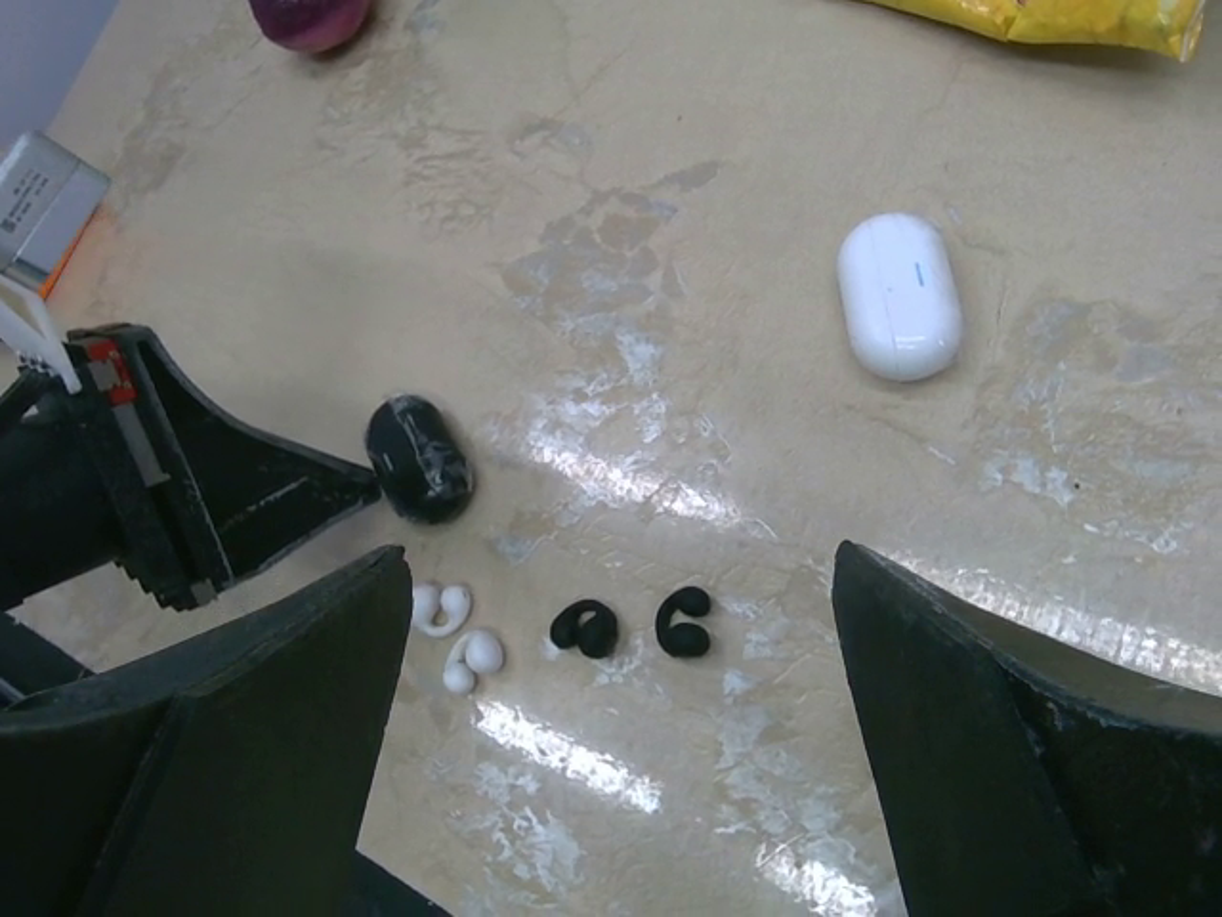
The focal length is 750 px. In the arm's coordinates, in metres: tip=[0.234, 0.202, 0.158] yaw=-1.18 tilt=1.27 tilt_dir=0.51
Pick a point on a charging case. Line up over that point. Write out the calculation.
Charging case: at (898, 295)
Spot straight below the gripper: (772, 651)
Gap right in the image ≈ 0.061 m
Gap up in the image ≈ 0.119 m
Image right, in the arm's axes = (cos(yaw), sin(yaw)) = (cos(-1.18), sin(-1.18)) = (0.381, -0.925)
Image up, in the arm's axes = (-sin(yaw), cos(yaw)) = (0.925, 0.381)
Move = gap right × image right + gap up × image up = 0.061 × (0.381, -0.925) + 0.119 × (0.925, 0.381) = (0.133, -0.011) m
New position = tip + move = (0.234, 0.202) + (0.133, -0.011) = (0.367, 0.191) m
Distance to move = √(0.133² + (-0.011)²) = 0.133 m
Lined up to begin with (within 0.02 m)? 0.133 ≥ 0.02, so no
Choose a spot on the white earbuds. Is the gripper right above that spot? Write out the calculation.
White earbuds: at (440, 610)
Spot straight below the gripper: (772, 651)
Gap right in the image ≈ -0.140 m
Gap up in the image ≈ 0.024 m
Image right, in the arm's axes = (cos(yaw), sin(yaw)) = (cos(-1.18), sin(-1.18)) = (0.381, -0.925)
Image up, in the arm's axes = (-sin(yaw), cos(yaw)) = (0.925, 0.381)
Move = gap right × image right + gap up × image up = -0.140 × (0.381, -0.925) + 0.024 × (0.925, 0.381) = (-0.031, 0.139) m
New position = tip + move = (0.234, 0.202) + (-0.031, 0.139) = (0.203, 0.341) m
Distance to move = √((-0.031)² + 0.139²) = 0.142 m
Lined up (within 0.02 m)? 0.142 ≥ 0.02, so no
